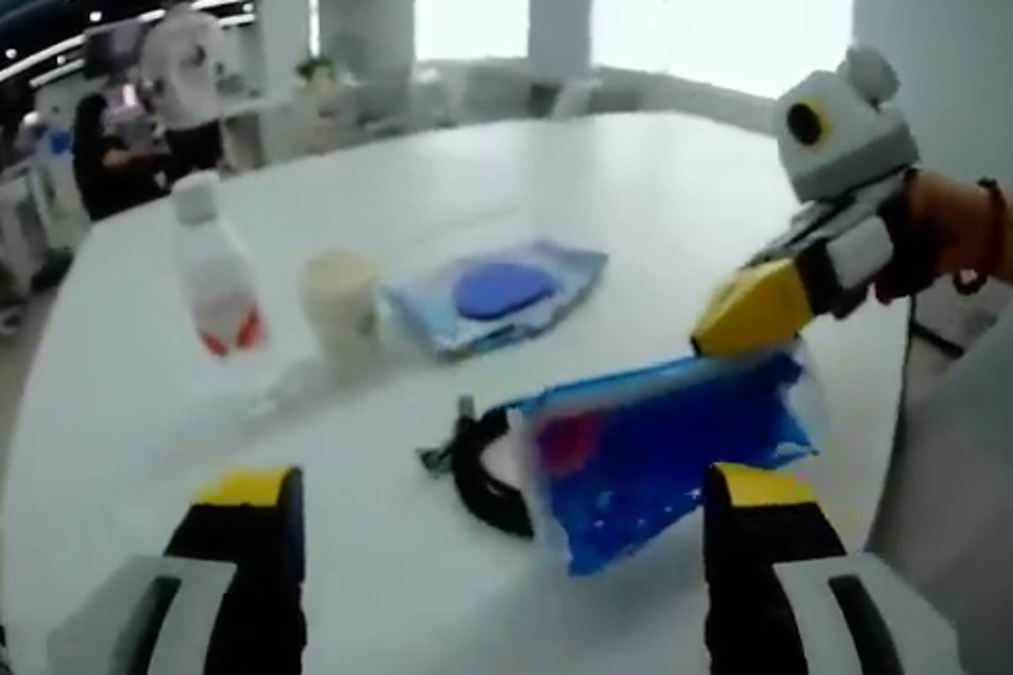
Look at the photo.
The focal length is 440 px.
What length does the white cup have?
9.1 cm
